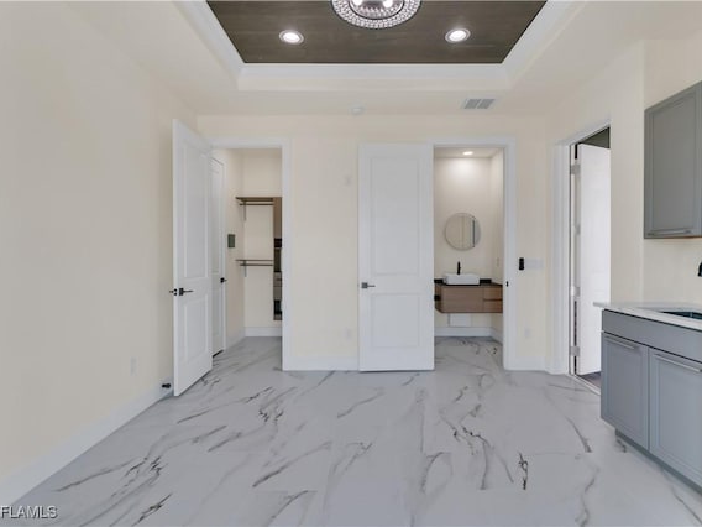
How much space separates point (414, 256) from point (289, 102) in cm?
193

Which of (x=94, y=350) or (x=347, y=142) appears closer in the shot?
(x=94, y=350)

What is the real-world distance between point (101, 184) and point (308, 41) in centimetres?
178

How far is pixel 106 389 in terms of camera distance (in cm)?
257

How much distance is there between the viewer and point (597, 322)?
363 centimetres

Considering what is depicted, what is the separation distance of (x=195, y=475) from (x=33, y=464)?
0.81 meters

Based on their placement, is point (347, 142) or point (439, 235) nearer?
point (347, 142)

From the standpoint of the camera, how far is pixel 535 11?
241 centimetres

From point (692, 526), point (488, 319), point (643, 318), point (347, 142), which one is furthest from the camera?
point (488, 319)

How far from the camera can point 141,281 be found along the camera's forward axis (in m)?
2.95

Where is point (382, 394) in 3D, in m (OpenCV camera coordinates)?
(0.28, 1.14, 3.24)

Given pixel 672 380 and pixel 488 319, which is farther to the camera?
pixel 488 319

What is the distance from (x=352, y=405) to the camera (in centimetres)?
302

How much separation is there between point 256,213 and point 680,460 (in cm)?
501

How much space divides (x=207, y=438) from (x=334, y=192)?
249cm

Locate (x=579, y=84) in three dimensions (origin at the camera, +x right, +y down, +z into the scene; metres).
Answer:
(1.96, -1.53, 3.11)

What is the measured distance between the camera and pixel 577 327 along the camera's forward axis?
11.8 ft

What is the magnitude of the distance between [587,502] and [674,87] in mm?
2646

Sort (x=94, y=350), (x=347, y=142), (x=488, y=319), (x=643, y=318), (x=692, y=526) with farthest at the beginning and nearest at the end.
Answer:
(x=488, y=319), (x=347, y=142), (x=94, y=350), (x=643, y=318), (x=692, y=526)

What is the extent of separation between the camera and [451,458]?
86.3 inches

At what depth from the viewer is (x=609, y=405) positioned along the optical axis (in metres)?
2.34

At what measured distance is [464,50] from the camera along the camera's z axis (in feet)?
9.48

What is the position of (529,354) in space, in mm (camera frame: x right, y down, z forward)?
(1887, 957, 3835)
